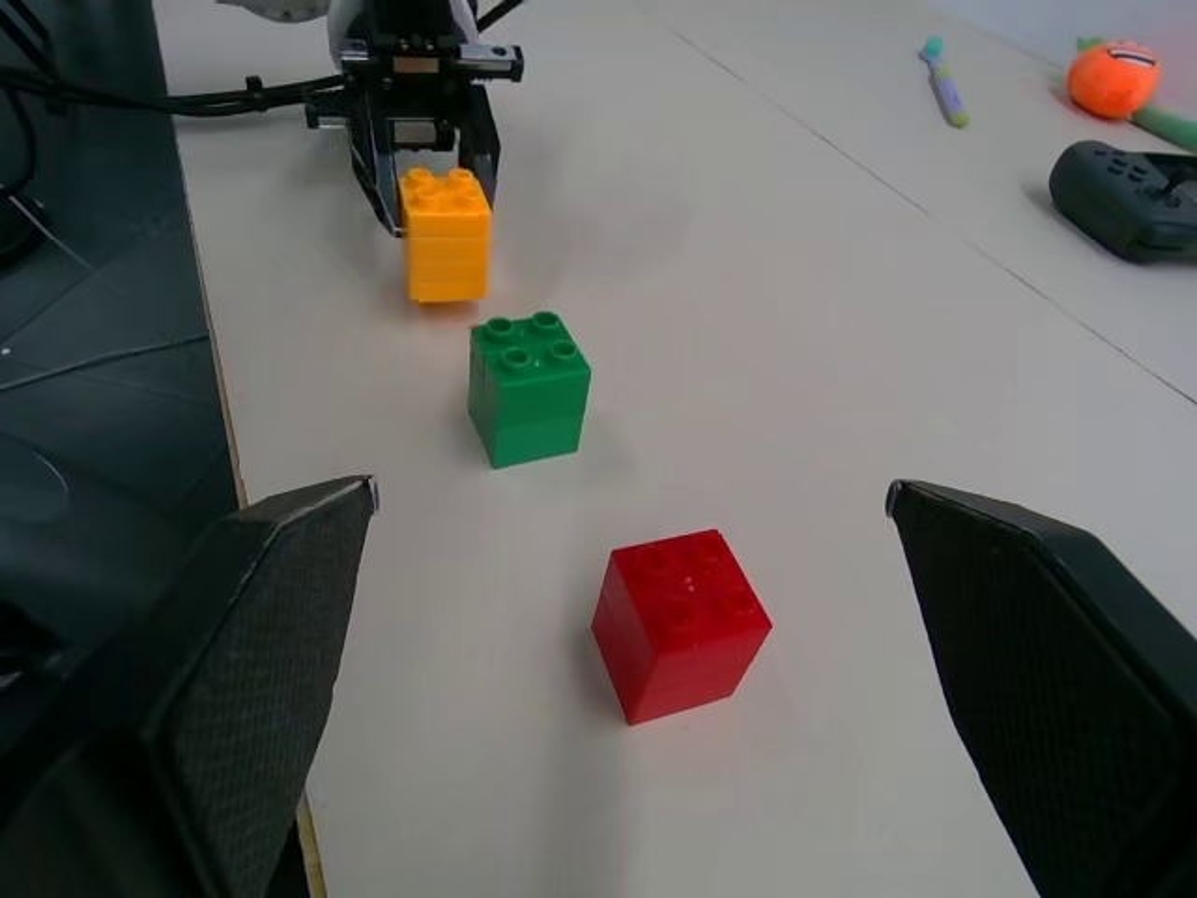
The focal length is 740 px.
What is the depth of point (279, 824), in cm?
6.9
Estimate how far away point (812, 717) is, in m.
0.201
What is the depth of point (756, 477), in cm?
26.3
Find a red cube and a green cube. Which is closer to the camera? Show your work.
Red cube: at (683, 625), depth ~ 17.2 cm
Green cube: at (530, 373), depth ~ 23.0 cm
Depths: 17.2 < 23.0
Answer: red cube
